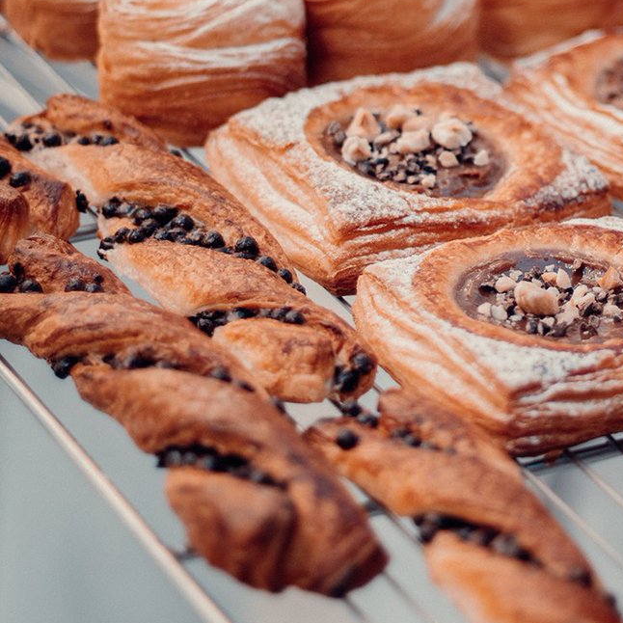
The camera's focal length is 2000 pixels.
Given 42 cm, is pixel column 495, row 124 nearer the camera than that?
no
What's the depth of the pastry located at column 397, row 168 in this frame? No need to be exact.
~62 cm
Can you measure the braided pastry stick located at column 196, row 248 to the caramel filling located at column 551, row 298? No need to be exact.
~11 cm
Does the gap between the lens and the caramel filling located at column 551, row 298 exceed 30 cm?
yes
